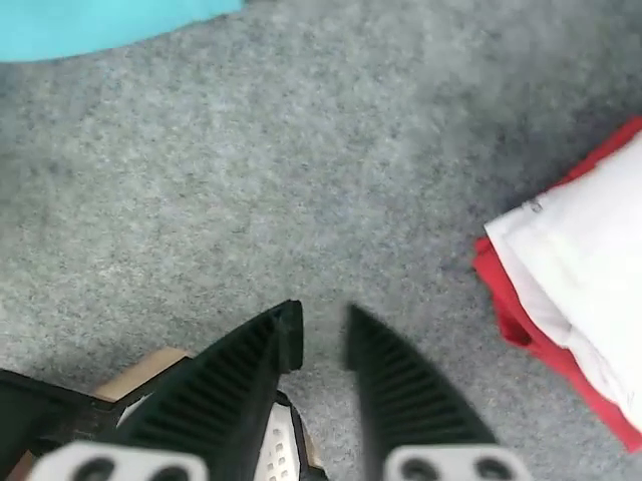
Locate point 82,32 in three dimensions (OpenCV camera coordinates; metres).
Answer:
(-0.102, -0.086, 0.185)

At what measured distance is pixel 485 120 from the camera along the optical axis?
19.9 cm

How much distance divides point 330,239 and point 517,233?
85mm

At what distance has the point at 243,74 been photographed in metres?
0.193

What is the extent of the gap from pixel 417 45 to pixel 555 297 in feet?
0.380

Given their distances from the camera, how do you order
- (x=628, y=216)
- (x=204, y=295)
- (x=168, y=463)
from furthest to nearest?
(x=204, y=295) → (x=628, y=216) → (x=168, y=463)

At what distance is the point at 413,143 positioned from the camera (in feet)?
0.667

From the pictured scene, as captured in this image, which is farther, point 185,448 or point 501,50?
point 501,50

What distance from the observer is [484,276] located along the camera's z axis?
0.207 meters

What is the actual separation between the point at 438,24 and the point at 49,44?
0.527 ft

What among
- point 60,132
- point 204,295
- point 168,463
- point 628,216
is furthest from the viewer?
point 204,295

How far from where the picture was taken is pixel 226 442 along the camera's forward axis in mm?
84

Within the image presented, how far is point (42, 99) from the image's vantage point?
19.7 centimetres

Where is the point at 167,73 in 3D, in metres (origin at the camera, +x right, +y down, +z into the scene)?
(-0.069, -0.071, 0.193)

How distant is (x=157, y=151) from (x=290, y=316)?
0.122 m

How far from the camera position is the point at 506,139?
202 mm

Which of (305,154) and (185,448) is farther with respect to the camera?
(305,154)

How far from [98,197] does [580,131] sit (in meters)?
0.222

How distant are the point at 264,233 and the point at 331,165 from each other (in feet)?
0.156

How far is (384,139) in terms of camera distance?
0.203 metres

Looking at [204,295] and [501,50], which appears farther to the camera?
[204,295]

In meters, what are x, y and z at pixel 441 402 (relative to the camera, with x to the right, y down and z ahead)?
(0.023, 0.033, 0.092)

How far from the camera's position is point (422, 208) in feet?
0.708
